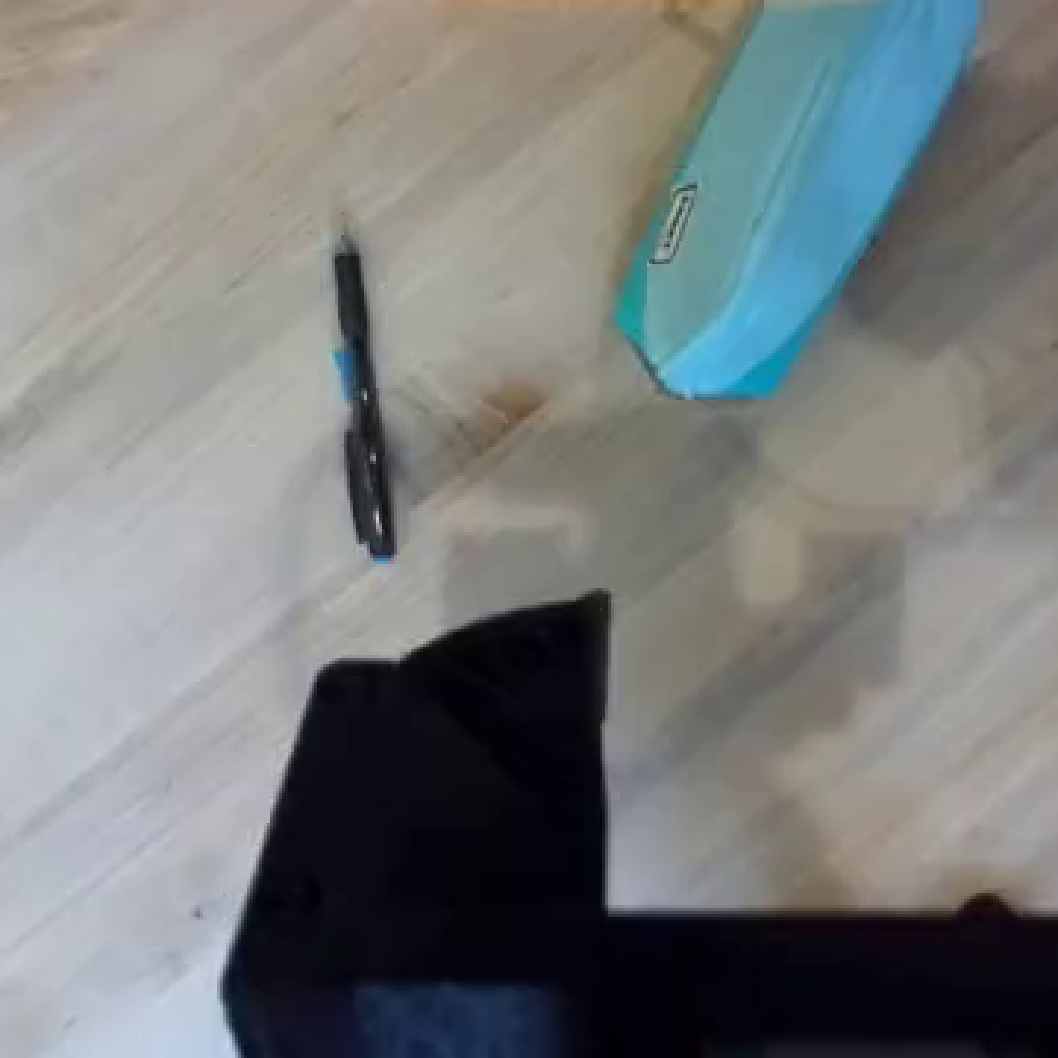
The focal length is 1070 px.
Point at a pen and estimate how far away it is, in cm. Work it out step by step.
Pixel: (365, 445)
Edges: (344, 233), (375, 555)
Apparent size = √((375 - 344)² + (555 - 233)²) = 323 px
Physical size ≈ 13.3 cm
Depth = focal length · physical size / apparent size = 1070 · 13.3 / 323 = 44.1 cm
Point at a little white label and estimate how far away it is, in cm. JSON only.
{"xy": [686, 192], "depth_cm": 41.6}
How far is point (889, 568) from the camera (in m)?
0.467
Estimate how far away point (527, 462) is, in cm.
45.1
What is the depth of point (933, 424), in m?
0.465
